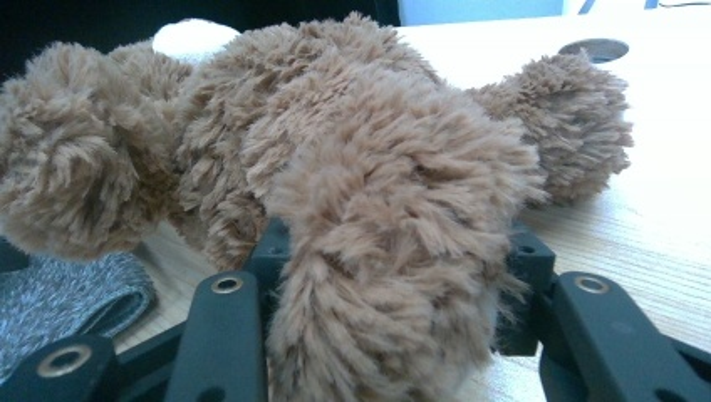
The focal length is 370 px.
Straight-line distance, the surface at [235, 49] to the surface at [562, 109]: 14.1 centimeters.
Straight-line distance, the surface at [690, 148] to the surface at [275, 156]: 22.5 centimeters.
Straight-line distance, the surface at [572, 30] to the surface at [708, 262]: 26.7 centimeters.
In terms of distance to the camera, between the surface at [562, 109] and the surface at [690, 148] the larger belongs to the surface at [690, 148].
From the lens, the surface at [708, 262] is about 14.8 centimeters away.
